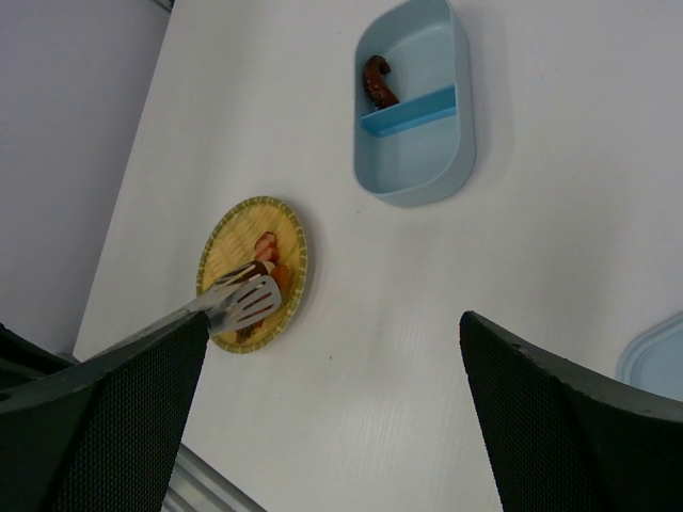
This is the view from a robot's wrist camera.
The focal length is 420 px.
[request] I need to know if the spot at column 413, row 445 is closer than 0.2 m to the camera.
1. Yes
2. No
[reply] 2
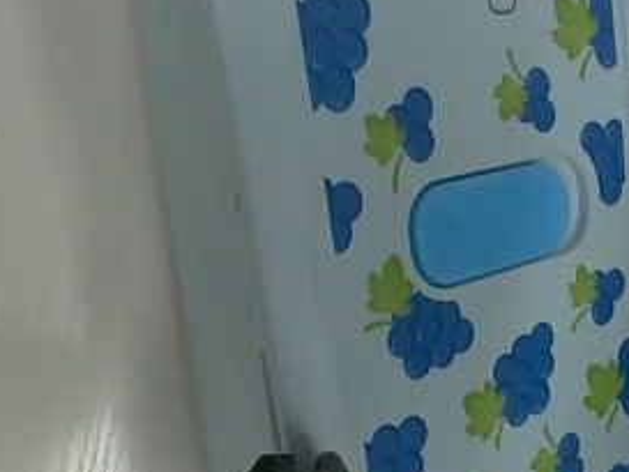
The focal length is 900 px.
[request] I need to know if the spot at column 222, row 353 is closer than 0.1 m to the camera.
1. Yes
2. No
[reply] 2
